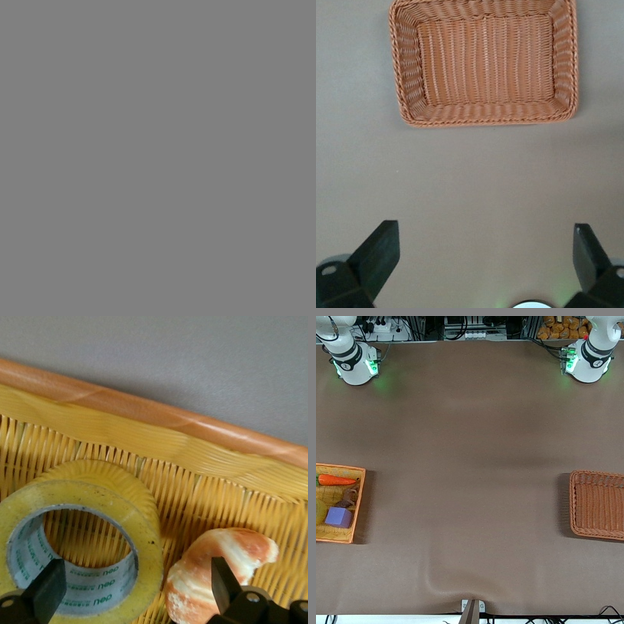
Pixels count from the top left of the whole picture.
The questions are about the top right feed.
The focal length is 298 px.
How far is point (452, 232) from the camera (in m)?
0.685
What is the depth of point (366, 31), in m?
0.607
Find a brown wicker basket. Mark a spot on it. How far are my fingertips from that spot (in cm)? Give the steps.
Where the fingertips would meet: at (486, 239), depth ≈ 16.4 cm
Brown wicker basket: at (484, 57), depth ≈ 61.0 cm
Ahead = object depth - fingertip depth = 61.0 - 16.4 = 44.6 cm
Right of the fingertips ≈ -3.1 cm
Down from the fingertips ≈ -20.5 cm
Distance = √(ahead² + right² + down²) = √(44.6² + (-3.1)² + (-20.5)²) = 49.2 cm
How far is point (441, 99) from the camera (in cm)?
63.0
